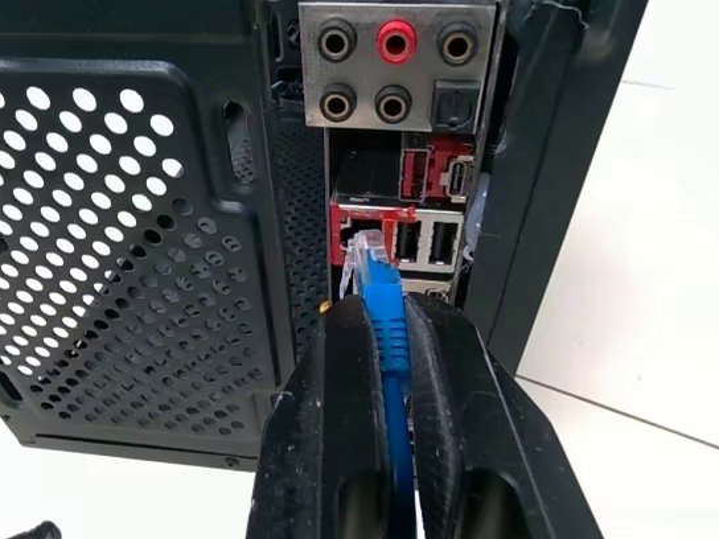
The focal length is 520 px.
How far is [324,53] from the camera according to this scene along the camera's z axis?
104mm

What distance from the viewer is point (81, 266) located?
144 millimetres

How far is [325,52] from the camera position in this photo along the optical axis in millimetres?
104

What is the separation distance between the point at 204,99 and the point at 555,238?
8.7 cm

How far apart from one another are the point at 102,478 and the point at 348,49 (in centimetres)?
19.6

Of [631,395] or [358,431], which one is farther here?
[631,395]

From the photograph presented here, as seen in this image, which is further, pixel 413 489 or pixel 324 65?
pixel 324 65

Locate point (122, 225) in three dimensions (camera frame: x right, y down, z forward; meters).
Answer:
(-0.062, -0.012, 0.134)

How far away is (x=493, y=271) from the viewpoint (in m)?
0.135

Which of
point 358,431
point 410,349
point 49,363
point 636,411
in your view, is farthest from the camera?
point 636,411

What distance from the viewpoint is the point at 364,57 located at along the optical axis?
105mm

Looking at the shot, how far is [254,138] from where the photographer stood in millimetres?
117

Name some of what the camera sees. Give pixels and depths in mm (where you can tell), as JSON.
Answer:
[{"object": "blue ethernet cable", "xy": [389, 344]}, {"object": "port", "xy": [357, 226], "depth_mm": 133}]

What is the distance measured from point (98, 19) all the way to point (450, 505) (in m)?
0.108

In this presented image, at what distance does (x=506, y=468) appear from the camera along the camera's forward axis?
5.9 centimetres

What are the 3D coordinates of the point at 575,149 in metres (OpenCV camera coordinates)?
(0.045, -0.025, 0.112)

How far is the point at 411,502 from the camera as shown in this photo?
0.074 meters
